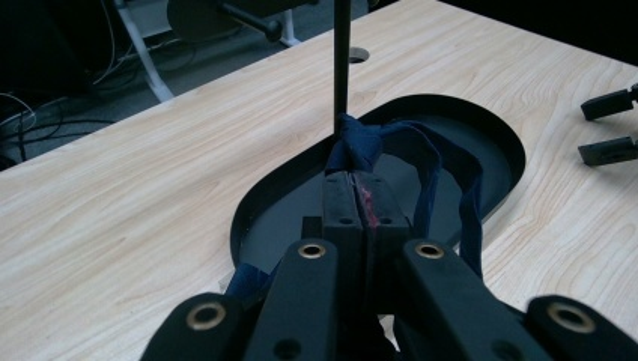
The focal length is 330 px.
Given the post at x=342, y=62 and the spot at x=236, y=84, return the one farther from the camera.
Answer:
The spot at x=236, y=84 is the more distant one.
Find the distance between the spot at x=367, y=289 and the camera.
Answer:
Its depth is about 8.1 cm.
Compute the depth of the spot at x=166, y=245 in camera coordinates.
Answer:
It's 28.8 cm away.
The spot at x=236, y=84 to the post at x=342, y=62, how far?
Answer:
Straight line: 24.1 cm.
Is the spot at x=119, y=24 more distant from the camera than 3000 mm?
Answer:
no
